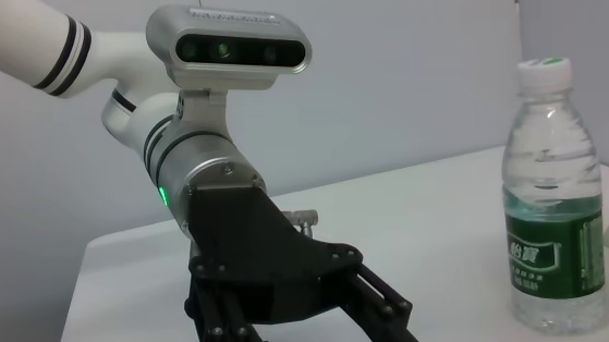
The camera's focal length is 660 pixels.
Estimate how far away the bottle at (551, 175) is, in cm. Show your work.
Actual size ≈ 17.7 cm
Opposite edges: (546, 59), (558, 333)
Size in pixels = sqrt((558 - 546)^2 + (333 - 59)^2) = 274 px
Distance from the camera = focal length * actual size / size in pixels = 660 * 17.7 / 274 = 42.6 cm
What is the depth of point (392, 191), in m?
0.80
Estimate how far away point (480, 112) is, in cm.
88.2
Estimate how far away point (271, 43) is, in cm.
40.1
